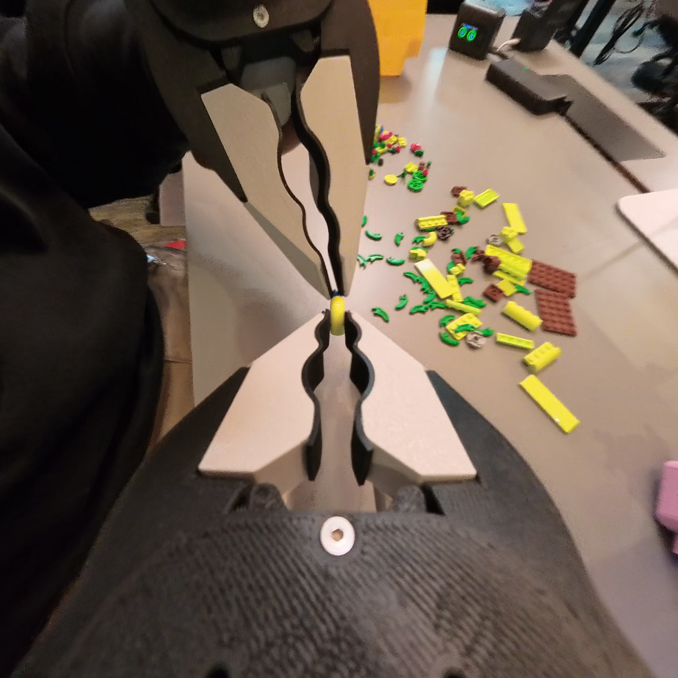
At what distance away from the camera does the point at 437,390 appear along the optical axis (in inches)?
3.40

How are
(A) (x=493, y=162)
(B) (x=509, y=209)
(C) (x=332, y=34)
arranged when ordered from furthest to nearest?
(A) (x=493, y=162), (B) (x=509, y=209), (C) (x=332, y=34)

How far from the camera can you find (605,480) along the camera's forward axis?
214 millimetres

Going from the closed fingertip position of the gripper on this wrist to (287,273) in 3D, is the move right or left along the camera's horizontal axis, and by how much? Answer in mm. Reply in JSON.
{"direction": "left", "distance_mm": 51}

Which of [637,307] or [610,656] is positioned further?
[637,307]

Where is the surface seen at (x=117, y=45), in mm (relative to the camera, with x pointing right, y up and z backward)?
(-137, 182, -177)

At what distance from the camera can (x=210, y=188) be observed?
1.059 ft

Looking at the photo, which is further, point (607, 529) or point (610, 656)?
point (607, 529)

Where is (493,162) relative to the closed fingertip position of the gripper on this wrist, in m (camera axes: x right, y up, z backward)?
(0.213, 0.229, -0.239)

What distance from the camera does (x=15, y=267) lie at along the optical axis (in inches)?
6.71

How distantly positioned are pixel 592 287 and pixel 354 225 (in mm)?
306

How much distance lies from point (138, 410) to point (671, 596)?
1.246ft

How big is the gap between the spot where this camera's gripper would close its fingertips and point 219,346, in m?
0.133

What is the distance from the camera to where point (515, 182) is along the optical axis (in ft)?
1.232

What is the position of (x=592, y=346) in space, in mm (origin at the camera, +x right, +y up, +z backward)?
(239, -7, -269)

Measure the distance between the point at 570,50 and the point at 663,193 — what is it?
7.787ft

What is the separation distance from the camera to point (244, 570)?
0.046 m

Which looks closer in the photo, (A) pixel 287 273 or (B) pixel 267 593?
(B) pixel 267 593

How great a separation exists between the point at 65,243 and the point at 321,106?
0.210 meters

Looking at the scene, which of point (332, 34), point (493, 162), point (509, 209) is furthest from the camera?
point (493, 162)

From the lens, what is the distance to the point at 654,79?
202.0cm

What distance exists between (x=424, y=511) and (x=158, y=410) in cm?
23.9

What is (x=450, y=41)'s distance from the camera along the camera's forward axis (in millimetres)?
537

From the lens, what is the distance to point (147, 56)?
4.14 inches

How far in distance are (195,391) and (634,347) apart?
39.9 cm

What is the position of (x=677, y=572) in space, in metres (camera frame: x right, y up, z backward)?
(0.228, -0.157, -0.191)

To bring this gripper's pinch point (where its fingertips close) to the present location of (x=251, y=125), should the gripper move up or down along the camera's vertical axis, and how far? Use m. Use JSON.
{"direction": "up", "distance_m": 0.075}
